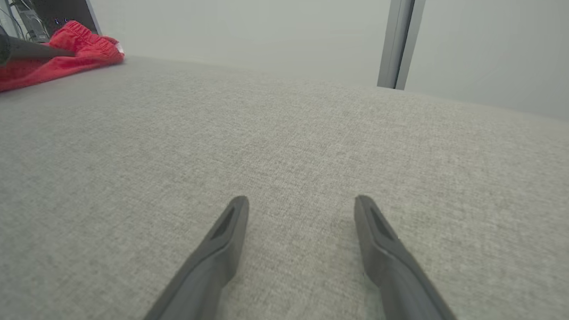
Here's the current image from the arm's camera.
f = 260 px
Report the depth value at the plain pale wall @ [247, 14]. About 66.5 centimeters from the camera.
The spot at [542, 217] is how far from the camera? 10.6 centimeters, roughly.
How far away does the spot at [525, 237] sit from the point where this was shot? 9.7 centimeters or so.
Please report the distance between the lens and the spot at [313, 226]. Roughly 10.7 centimeters.
